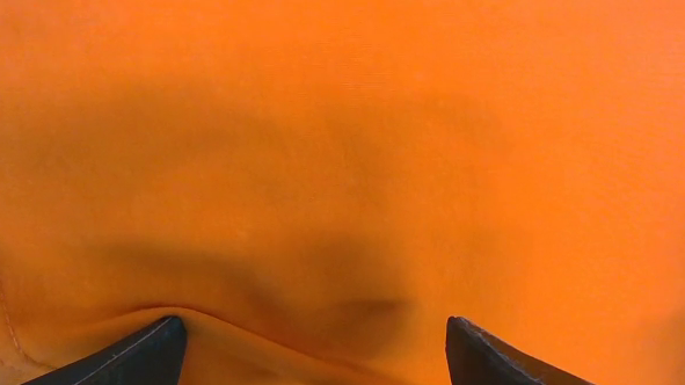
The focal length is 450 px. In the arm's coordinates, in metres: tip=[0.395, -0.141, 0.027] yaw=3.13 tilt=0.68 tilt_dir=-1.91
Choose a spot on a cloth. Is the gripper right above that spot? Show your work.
Cloth: at (308, 164)
Spot straight below the gripper: (307, 317)
Error right in the picture ≈ 0.000 m
Error up in the picture ≈ 0.052 m
Picture right, in the arm's axes = (cos(yaw), sin(yaw)) = (cos(3.13), sin(3.13)) = (-1.000, 0.012)
Picture up, in the arm's axes = (-sin(yaw), cos(yaw)) = (-0.012, -1.000)
Move = error right × picture right + error up × picture up = 0.000 × (-1.000, 0.012) + 0.052 × (-0.012, -1.000) = (-0.001, -0.052) m
Target = tip + move = (0.395, -0.141) + (-0.001, -0.052) = (0.394, -0.193) m
Length of the move = √((-0.001)² + (-0.052)²) = 0.052 m
Lined up (within 0.02 m)? 0.052 ≥ 0.02, so no
